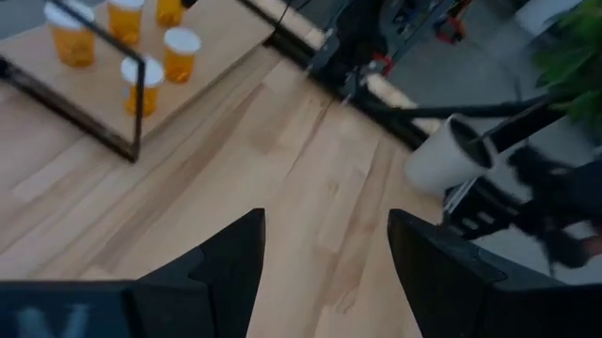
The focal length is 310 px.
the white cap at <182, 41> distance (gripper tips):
0.393m.
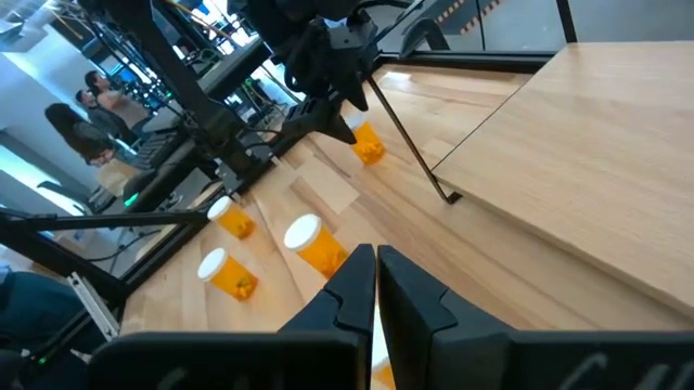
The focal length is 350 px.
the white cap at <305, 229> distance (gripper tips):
0.264m.
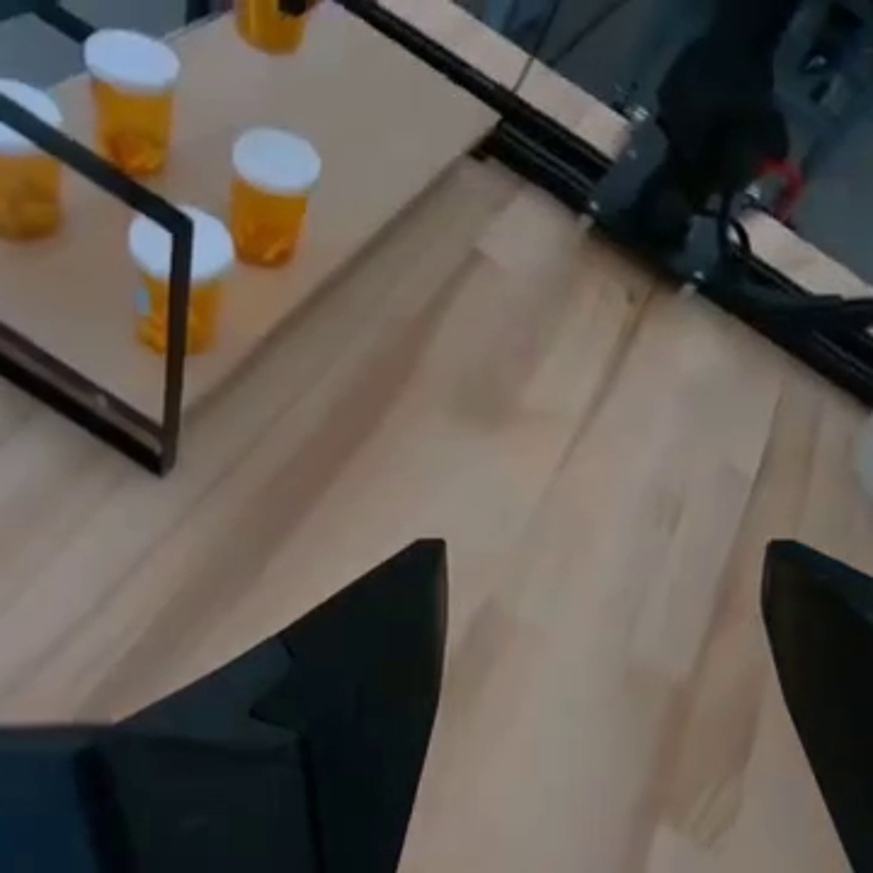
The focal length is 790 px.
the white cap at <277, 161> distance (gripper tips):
0.385m.
